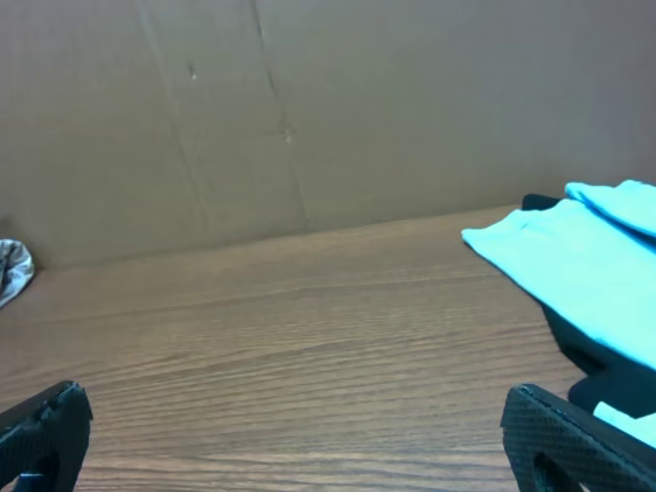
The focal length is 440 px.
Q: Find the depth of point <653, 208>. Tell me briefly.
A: 49.7 cm.
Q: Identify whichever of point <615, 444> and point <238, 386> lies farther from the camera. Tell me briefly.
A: It's point <238, 386>.
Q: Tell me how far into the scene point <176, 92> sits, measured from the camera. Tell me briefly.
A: Maybe 57.5 cm.
